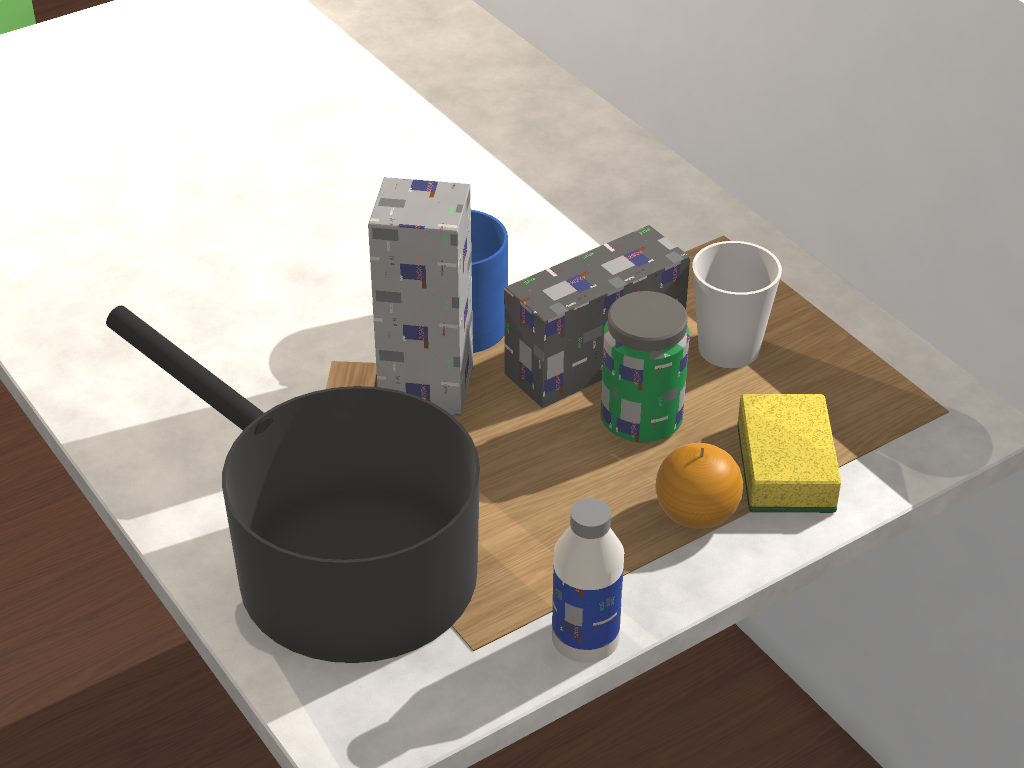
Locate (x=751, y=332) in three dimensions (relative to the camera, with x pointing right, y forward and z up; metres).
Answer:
(0.217, 1.699, 0.047)

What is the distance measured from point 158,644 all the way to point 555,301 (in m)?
1.10

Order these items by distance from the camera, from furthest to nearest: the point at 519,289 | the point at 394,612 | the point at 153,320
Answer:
the point at 153,320
the point at 519,289
the point at 394,612

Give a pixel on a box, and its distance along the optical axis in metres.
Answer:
(423,289), 1.590 metres

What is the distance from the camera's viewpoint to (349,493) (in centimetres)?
159.7

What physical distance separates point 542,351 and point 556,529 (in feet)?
0.55

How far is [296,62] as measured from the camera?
2.14 m

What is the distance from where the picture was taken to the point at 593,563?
4.580 feet

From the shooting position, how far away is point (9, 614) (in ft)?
8.40

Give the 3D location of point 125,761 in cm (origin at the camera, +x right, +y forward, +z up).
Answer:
(-48.9, 237.2, -47.8)

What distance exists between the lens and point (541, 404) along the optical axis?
1.68 meters

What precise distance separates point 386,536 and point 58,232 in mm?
560

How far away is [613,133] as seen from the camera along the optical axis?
2032 mm

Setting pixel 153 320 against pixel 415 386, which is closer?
pixel 415 386

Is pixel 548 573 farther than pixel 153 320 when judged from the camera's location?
No

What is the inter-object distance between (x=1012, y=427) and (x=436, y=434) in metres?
0.53

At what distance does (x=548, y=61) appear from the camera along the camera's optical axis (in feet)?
7.04

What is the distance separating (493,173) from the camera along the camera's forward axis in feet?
6.47
